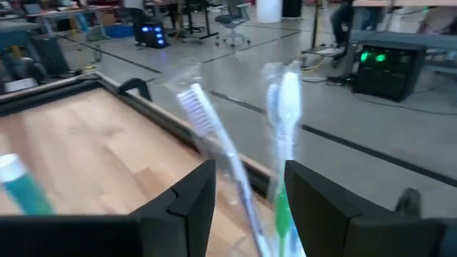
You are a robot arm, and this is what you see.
Query: Would moving the gripper rightward in the image take it from the toothbrush at <197, 101> toward the small blue bottle at <19, 184>?
Result: No
Query: If the gripper and the small blue bottle at <19, 184> were listed in the camera's left-to-right order, would the small blue bottle at <19, 184> come first?
Result: Yes
Query: If a point cloud filter discards everything beyond a cutoff distance, which of the small blue bottle at <19, 184> or the toothbrush at <197, 101> could survive while the other is cut?
Result: The toothbrush
